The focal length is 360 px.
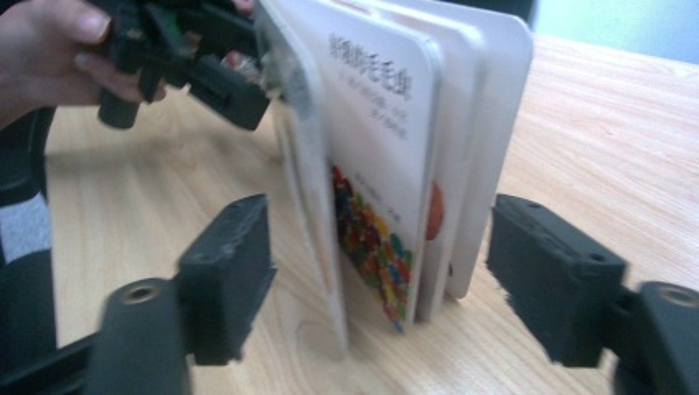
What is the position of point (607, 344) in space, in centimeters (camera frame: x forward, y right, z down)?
(7.1, 5.2, 3.0)

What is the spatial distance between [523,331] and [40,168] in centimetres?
39.9

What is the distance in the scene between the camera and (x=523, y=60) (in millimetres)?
113

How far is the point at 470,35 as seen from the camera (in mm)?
101

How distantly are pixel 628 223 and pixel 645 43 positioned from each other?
1.57m

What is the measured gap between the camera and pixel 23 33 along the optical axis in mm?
203

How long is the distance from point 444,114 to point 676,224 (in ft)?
0.62

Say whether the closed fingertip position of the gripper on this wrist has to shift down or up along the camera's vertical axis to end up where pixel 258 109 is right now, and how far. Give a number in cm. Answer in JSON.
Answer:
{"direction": "up", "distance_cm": 5.3}

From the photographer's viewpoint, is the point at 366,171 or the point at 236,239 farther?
the point at 366,171

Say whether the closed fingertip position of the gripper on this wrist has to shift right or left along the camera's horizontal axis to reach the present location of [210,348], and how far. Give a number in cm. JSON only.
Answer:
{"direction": "left", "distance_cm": 3.5}

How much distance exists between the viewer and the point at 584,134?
29.0cm

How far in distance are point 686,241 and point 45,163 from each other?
481 millimetres

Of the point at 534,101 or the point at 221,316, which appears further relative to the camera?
the point at 534,101

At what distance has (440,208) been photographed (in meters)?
0.13

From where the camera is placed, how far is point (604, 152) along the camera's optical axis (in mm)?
269

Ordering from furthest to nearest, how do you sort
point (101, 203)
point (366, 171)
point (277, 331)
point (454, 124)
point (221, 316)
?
point (101, 203)
point (277, 331)
point (366, 171)
point (454, 124)
point (221, 316)

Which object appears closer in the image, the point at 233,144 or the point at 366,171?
the point at 366,171

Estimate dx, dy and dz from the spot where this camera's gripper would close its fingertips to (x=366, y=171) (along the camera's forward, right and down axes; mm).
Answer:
(31, -2, -17)

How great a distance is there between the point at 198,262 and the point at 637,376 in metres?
0.08

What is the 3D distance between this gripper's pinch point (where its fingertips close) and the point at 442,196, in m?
0.03

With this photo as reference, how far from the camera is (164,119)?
360 millimetres

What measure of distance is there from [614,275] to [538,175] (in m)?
0.20

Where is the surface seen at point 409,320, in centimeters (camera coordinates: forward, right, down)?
(15.7, 2.7, 5.4)

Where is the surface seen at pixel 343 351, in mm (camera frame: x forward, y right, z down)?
(158, -2, 68)

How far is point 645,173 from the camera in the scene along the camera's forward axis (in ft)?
0.80

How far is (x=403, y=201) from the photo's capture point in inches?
4.92

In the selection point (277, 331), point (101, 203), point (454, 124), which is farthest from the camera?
point (101, 203)
